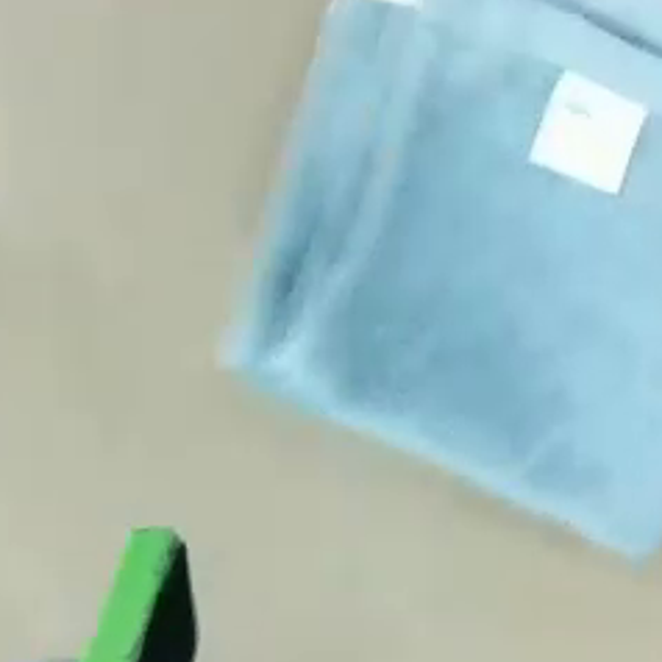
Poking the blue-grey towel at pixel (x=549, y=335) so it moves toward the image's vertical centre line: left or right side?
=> right
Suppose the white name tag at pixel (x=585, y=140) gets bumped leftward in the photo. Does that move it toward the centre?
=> yes
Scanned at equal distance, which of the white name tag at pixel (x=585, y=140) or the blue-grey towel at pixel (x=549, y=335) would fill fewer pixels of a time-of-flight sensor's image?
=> the white name tag
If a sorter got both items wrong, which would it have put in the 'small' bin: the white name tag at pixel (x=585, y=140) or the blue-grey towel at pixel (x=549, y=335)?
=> the blue-grey towel
